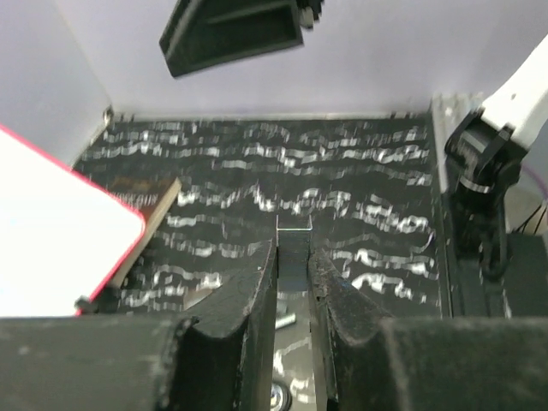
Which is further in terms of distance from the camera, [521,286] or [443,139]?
[443,139]

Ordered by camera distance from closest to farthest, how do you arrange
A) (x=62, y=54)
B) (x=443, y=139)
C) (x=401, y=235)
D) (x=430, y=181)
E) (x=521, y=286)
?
1. (x=521, y=286)
2. (x=401, y=235)
3. (x=430, y=181)
4. (x=443, y=139)
5. (x=62, y=54)

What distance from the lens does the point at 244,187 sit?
25.70 inches

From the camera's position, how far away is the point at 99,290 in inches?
19.74

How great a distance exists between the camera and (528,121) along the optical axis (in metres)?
0.402

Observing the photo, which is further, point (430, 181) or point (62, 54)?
point (62, 54)

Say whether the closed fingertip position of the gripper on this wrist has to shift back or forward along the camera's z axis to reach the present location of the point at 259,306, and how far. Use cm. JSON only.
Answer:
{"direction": "back", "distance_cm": 6.0}

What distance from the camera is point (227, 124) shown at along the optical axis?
2.612ft

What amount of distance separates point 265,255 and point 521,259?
0.470 meters

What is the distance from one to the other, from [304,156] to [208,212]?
0.664 feet

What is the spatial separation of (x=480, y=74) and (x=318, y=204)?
0.407m

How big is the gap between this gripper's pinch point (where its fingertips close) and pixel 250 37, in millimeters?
138

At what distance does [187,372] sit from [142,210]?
24.88 inches

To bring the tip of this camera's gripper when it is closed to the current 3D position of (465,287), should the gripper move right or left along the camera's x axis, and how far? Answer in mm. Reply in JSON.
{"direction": "right", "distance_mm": 238}

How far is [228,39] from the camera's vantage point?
8.56 inches

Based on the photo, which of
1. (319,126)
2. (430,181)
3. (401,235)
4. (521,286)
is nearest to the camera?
(521,286)

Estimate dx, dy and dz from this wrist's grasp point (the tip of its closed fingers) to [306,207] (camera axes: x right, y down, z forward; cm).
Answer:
(4.7, -1.6, 44.8)

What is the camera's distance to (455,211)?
50.5 cm

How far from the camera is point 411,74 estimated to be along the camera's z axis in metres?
0.698

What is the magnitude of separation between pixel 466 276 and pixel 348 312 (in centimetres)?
45.7

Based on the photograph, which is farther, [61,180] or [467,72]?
[467,72]

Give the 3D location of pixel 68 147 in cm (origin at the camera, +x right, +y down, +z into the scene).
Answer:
(-43.3, -12.3, 81.0)

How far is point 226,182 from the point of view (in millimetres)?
671

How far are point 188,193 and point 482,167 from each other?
46.8 cm

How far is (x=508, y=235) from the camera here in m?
0.489

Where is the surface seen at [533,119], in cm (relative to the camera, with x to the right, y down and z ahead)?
(29.7, -9.9, 40.2)

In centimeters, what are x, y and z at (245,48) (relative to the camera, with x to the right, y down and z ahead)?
(-1.7, -9.3, 22.1)
